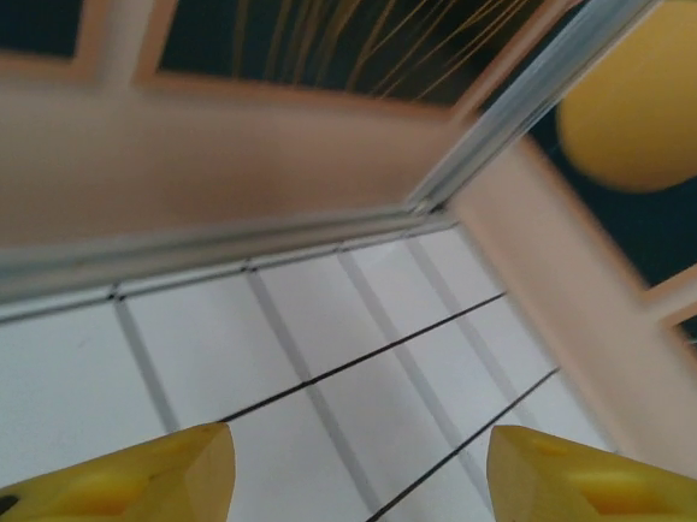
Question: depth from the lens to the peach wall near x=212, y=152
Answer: 344 mm

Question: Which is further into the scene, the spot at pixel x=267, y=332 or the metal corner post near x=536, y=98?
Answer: the metal corner post near x=536, y=98

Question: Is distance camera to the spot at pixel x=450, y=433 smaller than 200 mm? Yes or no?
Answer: no

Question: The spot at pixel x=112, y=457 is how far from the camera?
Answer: 75 mm

